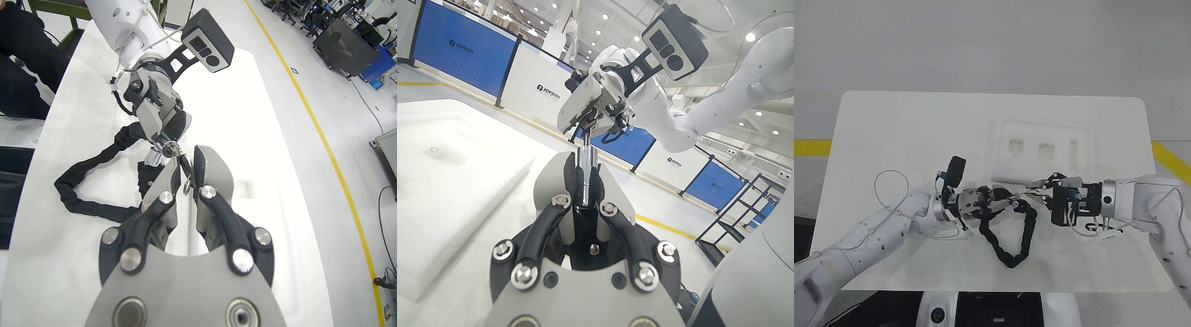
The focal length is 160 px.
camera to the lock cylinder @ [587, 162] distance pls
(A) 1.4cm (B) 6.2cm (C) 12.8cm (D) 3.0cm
(C) 12.8cm

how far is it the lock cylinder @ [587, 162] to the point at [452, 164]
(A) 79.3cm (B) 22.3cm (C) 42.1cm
(B) 22.3cm

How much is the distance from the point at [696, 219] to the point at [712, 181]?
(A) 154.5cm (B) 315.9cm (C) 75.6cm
(A) 154.5cm

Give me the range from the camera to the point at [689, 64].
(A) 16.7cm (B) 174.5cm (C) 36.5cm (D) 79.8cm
(A) 16.7cm

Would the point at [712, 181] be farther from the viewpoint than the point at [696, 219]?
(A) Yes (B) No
(A) Yes

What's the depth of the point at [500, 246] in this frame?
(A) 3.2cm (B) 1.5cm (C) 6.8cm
(C) 6.8cm

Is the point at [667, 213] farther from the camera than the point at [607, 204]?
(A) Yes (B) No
(A) Yes

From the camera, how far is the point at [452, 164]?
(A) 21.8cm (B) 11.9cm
(A) 21.8cm

